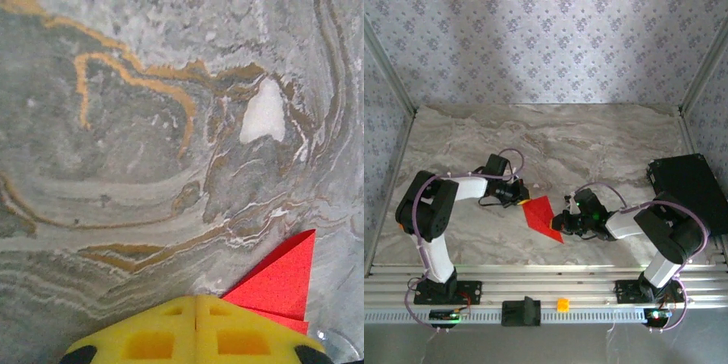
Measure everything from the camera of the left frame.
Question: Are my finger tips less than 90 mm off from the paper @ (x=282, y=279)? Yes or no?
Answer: yes

